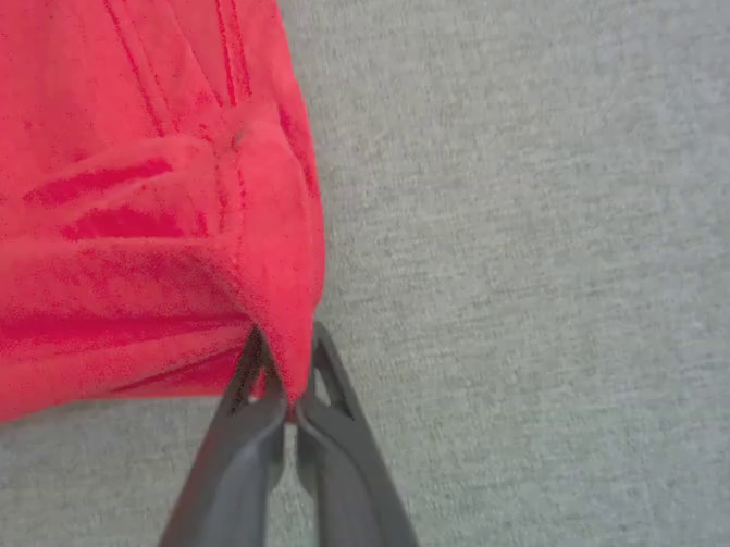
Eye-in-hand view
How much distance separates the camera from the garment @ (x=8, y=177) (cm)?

About 13.7 cm from the camera.

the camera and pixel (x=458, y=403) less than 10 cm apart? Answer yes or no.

No.

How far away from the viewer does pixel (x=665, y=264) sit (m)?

The depth is 0.150 m.

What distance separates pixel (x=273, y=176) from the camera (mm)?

I'd estimate 122 mm.

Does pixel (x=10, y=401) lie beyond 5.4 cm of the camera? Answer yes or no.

Yes.

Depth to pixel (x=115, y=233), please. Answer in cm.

Somewhere near 12.4 cm.

